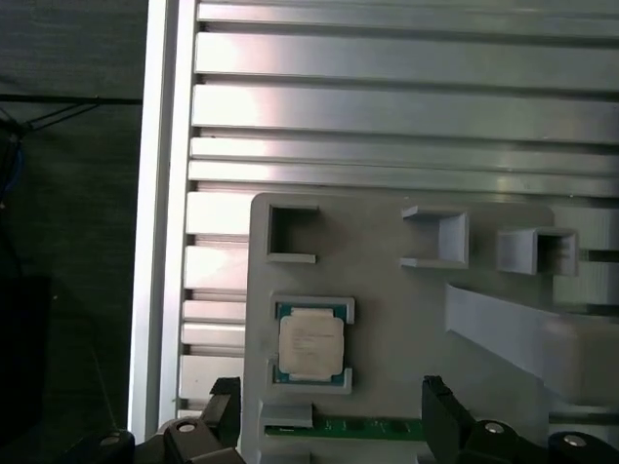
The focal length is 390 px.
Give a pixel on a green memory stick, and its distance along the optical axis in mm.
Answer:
[374,425], 260 mm

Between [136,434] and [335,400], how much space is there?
14.6cm

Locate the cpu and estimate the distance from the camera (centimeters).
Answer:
(309,345), 25.7 centimeters

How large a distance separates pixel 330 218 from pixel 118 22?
1.24 m

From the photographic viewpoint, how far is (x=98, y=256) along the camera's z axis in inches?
44.41

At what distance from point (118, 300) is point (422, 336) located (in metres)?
1.07

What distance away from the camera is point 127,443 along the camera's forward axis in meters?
0.10

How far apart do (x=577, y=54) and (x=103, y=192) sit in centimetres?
117.6

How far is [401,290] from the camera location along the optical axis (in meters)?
0.28

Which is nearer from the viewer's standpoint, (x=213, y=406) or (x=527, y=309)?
(x=213, y=406)

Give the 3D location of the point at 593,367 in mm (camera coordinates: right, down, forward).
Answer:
(99, 48, 134)

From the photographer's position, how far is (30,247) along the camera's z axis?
3.708ft

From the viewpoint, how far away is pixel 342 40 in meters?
0.29

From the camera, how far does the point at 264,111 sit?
0.938 feet

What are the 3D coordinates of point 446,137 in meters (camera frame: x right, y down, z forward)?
(0.101, -0.070, 0.287)

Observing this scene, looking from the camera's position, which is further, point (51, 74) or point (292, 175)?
point (51, 74)

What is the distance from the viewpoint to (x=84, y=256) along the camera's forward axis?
44.42 inches

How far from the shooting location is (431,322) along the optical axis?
27.4 cm
